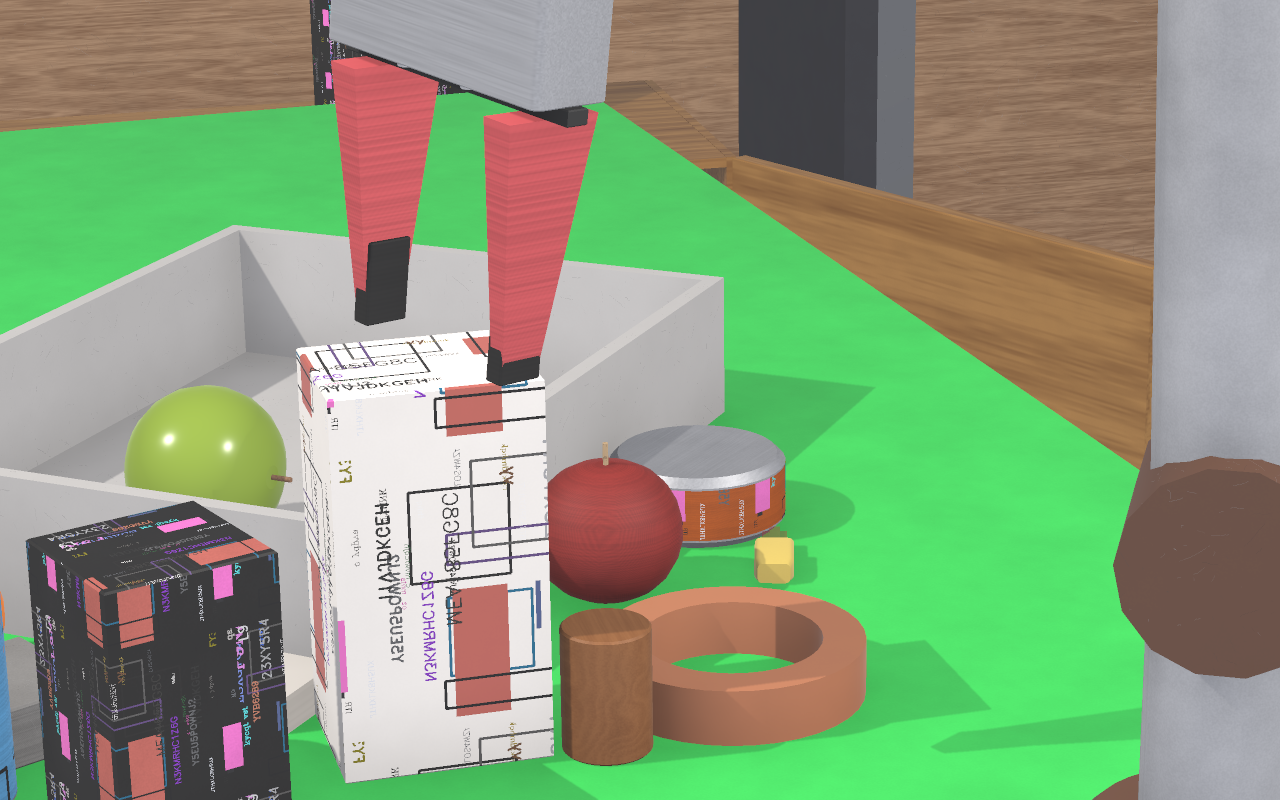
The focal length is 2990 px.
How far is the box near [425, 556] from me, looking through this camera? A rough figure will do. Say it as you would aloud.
one thousand one hundred fifty-six millimetres
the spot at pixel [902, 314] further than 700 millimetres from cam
yes
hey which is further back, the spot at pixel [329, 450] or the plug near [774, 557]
the plug near [774, 557]
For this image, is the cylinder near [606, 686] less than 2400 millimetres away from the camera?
yes
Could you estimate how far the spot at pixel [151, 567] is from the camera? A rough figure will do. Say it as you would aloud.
one thousand seventy-two millimetres
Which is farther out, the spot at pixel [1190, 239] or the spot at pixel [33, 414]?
the spot at pixel [33, 414]
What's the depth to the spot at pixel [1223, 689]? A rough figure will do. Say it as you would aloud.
one thousand thirteen millimetres
